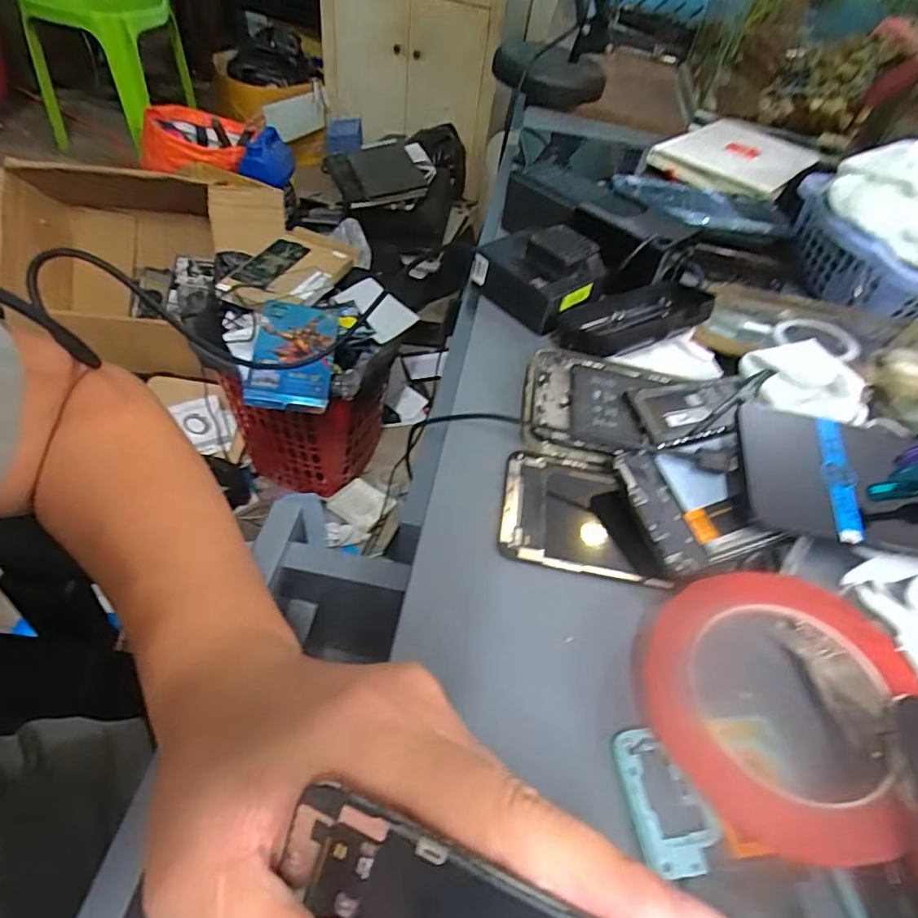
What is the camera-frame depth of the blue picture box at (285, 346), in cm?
84.9
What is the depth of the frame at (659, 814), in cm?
22.1
